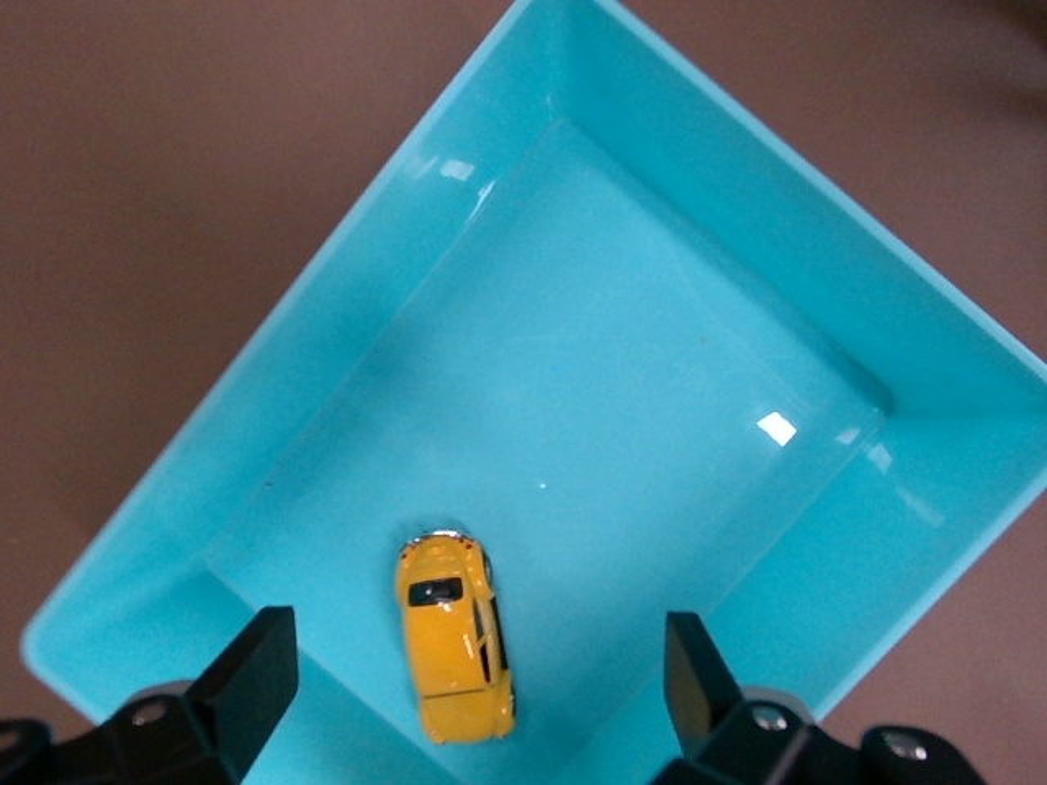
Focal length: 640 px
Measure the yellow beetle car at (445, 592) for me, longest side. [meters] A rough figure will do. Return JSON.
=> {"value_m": 0.10}
